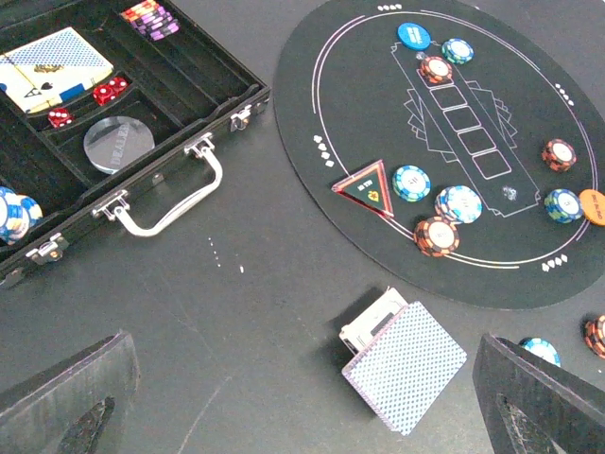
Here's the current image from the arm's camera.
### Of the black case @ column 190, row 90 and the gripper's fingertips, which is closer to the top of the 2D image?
the black case @ column 190, row 90

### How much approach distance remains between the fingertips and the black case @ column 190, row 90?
337 mm

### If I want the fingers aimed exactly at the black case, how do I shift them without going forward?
124 mm left / 36 mm up

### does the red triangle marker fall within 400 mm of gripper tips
yep

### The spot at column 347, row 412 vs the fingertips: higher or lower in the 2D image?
lower

